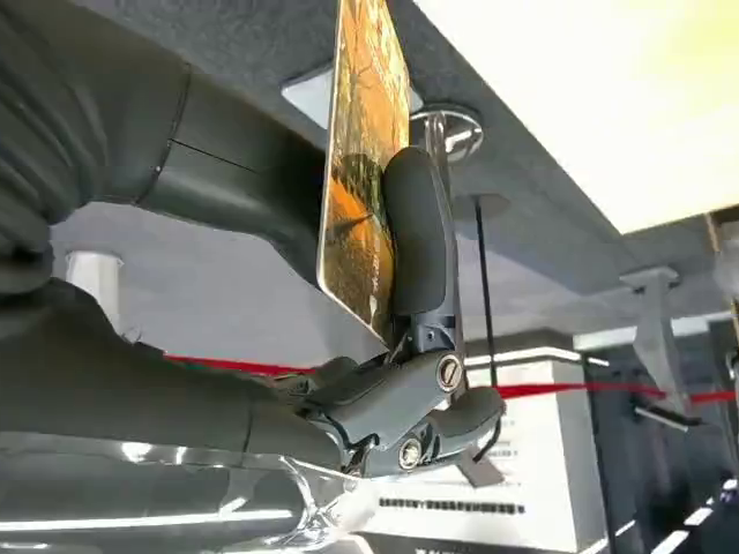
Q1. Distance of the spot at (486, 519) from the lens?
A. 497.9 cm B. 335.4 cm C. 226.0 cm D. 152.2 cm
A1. A. 497.9 cm

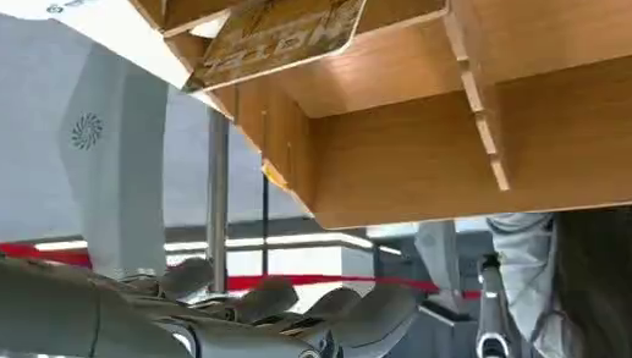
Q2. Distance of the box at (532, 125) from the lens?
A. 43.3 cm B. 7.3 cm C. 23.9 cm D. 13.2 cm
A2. C. 23.9 cm

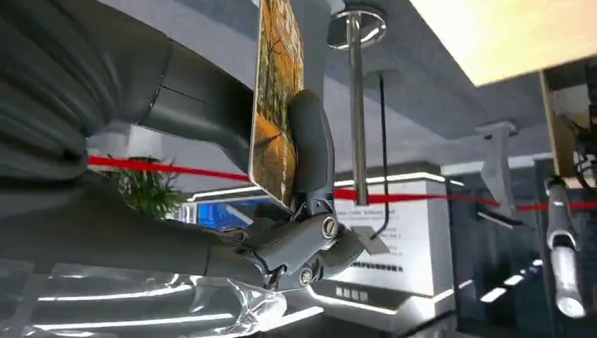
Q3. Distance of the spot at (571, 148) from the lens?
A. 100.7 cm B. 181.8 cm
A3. B. 181.8 cm

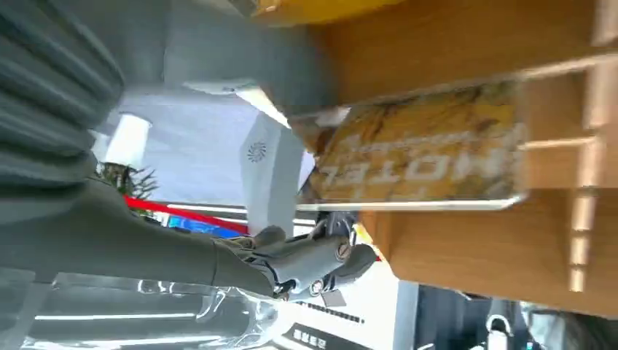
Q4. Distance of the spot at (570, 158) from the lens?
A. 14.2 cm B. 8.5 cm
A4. A. 14.2 cm

